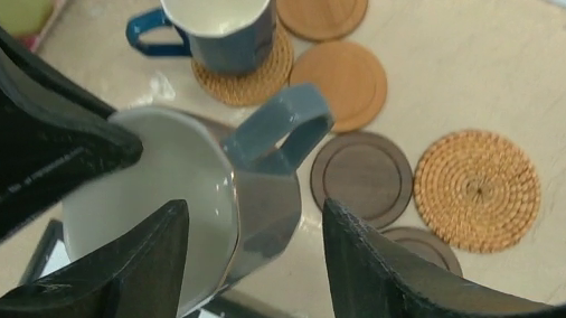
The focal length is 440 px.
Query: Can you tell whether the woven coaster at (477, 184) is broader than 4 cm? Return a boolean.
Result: True
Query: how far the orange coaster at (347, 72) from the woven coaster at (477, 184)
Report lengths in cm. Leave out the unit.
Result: 15.2
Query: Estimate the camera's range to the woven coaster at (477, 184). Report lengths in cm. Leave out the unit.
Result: 38.4
